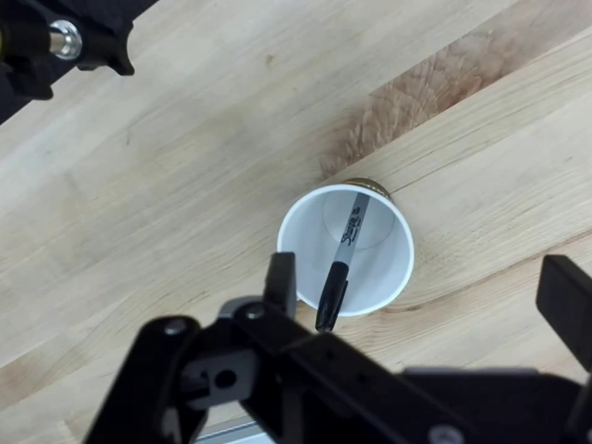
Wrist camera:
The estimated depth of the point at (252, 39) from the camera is 37.3 centimeters.
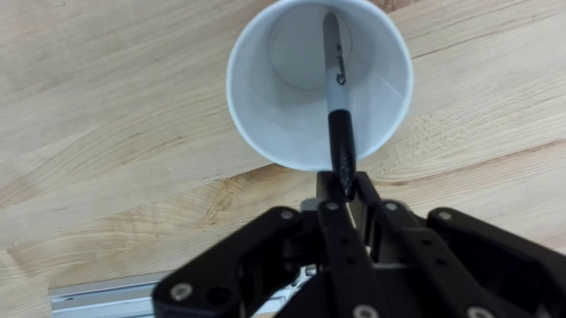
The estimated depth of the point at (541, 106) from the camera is 25.9 centimeters.
